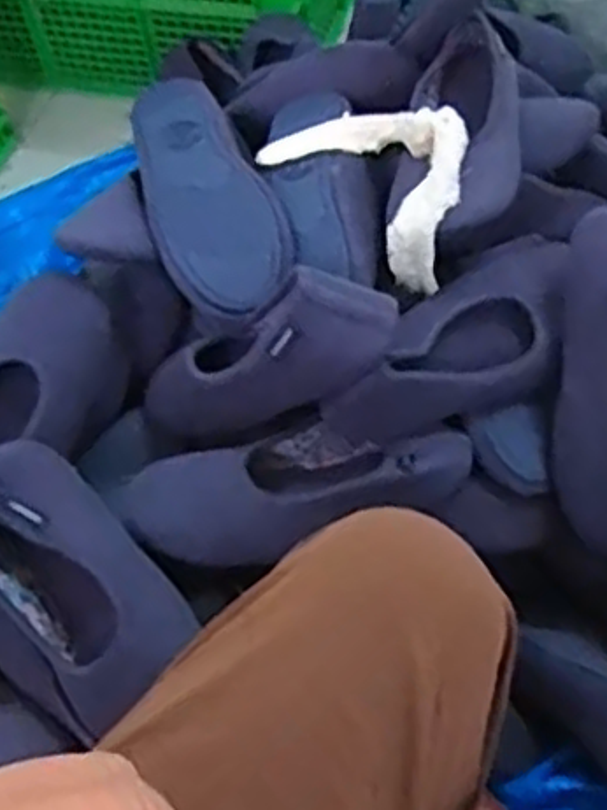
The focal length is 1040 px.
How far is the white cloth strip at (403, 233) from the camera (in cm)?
84.0
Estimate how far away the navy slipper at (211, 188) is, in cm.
85.7
